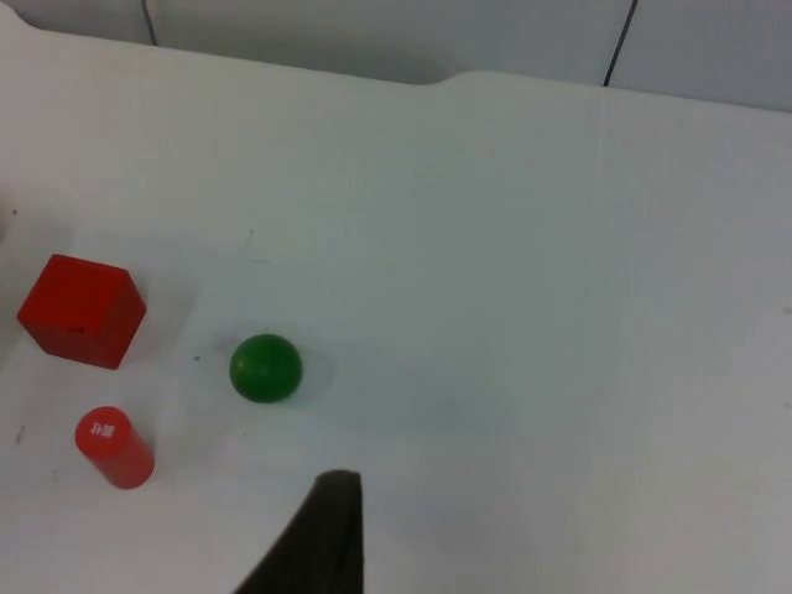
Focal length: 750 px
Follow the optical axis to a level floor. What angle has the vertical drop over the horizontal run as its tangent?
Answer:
around 57°
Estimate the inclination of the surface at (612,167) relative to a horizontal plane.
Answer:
around 0°
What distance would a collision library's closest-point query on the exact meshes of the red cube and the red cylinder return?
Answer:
around 5.5cm
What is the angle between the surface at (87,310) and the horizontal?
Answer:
around 3°
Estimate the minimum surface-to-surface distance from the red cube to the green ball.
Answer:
around 7.4cm
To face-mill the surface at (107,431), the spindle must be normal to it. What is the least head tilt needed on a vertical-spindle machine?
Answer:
around 2°
